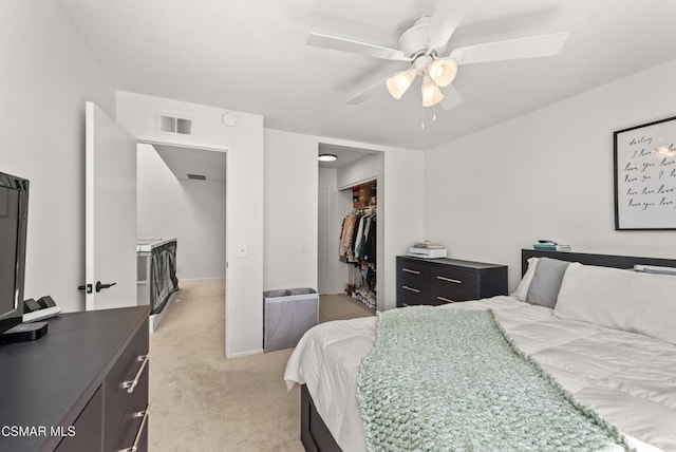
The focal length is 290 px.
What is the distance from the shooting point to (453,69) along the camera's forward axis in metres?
1.50

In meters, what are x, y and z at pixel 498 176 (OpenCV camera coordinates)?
(1.68, -0.52, 3.09)

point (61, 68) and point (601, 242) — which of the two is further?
point (601, 242)

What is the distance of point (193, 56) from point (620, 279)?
9.73 feet

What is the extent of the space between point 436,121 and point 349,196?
2582 mm

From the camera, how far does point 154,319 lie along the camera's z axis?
137 inches

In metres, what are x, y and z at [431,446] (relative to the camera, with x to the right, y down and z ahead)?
(0.24, 0.56, 0.74)

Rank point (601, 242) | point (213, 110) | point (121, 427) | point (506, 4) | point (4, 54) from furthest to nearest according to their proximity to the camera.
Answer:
point (213, 110)
point (601, 242)
point (506, 4)
point (4, 54)
point (121, 427)

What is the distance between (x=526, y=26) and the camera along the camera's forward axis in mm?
1599

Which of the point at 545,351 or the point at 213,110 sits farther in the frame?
the point at 213,110

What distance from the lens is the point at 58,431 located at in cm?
49

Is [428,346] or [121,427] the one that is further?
[428,346]

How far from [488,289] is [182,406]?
272cm

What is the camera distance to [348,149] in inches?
153

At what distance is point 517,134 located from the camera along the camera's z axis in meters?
2.89

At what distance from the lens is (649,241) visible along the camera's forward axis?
2.00 metres

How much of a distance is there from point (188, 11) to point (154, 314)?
10.9ft

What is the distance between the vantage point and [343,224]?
5.23 meters

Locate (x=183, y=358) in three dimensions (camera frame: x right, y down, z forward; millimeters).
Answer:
(-1437, 1231, 2734)

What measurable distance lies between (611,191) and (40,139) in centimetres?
349

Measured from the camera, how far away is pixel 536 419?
81 centimetres

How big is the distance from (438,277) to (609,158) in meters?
1.76

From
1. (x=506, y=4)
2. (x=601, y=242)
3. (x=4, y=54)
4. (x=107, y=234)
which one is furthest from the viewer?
(x=601, y=242)
